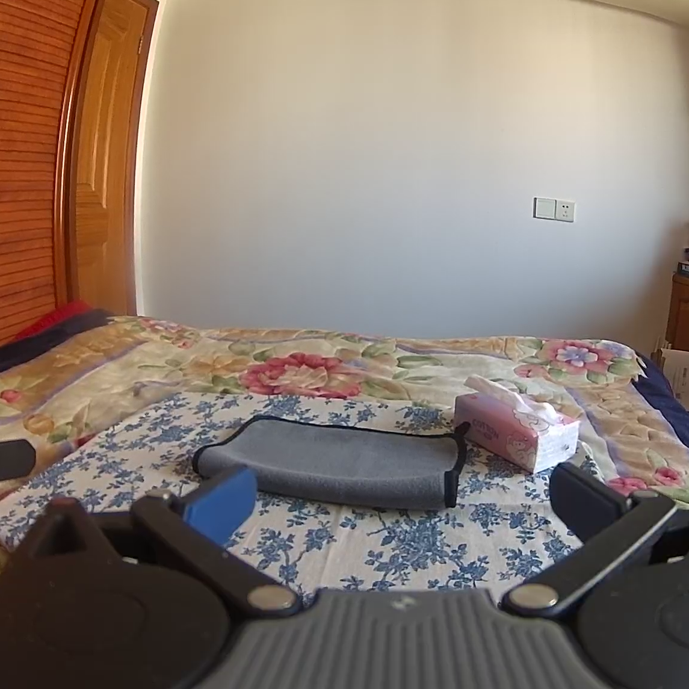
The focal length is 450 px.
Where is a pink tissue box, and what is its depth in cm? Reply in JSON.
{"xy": [534, 444], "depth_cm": 51.3}
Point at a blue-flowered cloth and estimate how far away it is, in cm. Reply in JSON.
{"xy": [500, 536], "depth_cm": 40.5}
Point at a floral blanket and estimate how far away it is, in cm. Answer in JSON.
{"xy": [103, 376], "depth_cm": 75.6}
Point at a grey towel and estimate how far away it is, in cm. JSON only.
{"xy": [300, 457], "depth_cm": 52.3}
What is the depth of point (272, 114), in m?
1.688
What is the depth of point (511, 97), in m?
1.583
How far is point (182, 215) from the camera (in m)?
1.856
